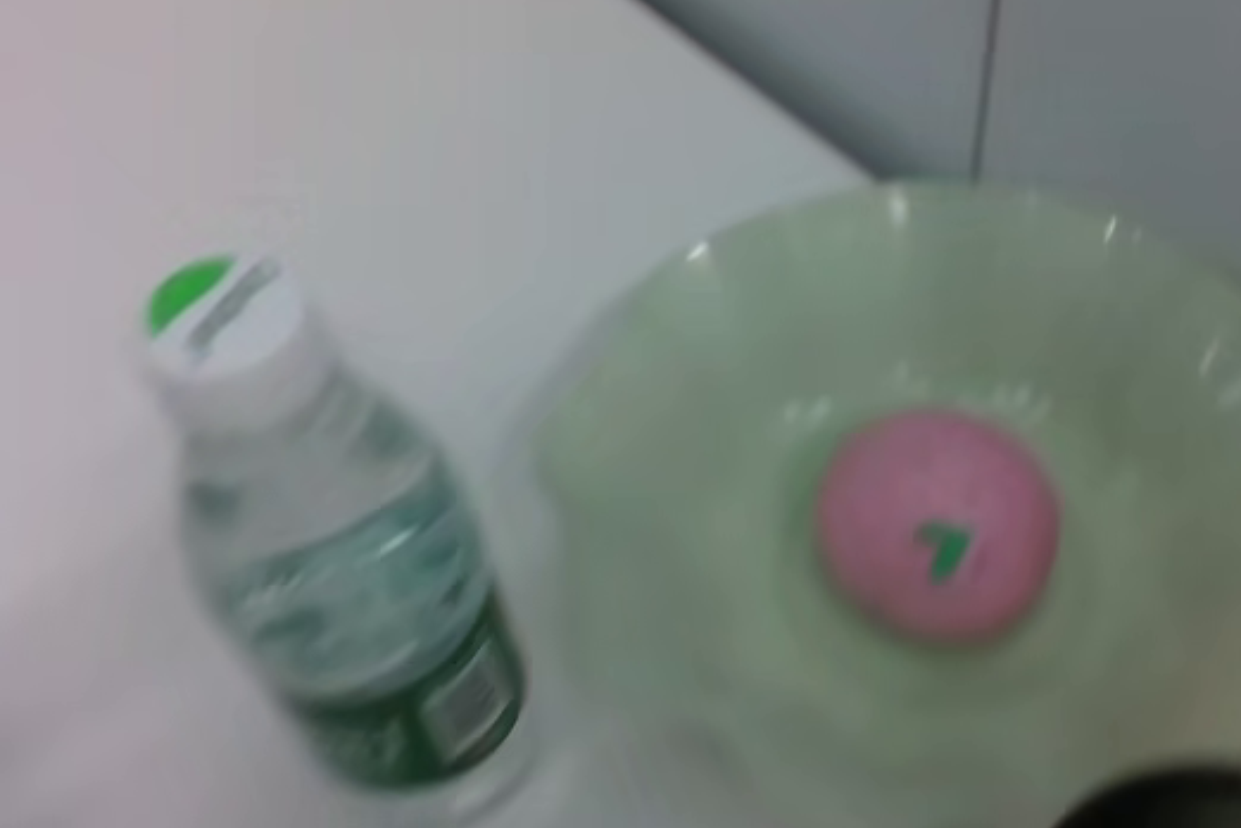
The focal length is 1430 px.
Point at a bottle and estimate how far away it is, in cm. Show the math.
Position in the image: (336, 553)
Edges: (206, 600), (452, 481)
Size in the image = √((452 - 206)² + (600 - 481)²) = 273 px
Real size ≈ 5.6 cm
Distance from the camera = focal length × real size / size in the image = 1430 × 5.6 / 273 = 29.3 cm
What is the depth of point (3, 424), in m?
0.470
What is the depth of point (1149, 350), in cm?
43.1
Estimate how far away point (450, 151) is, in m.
0.542
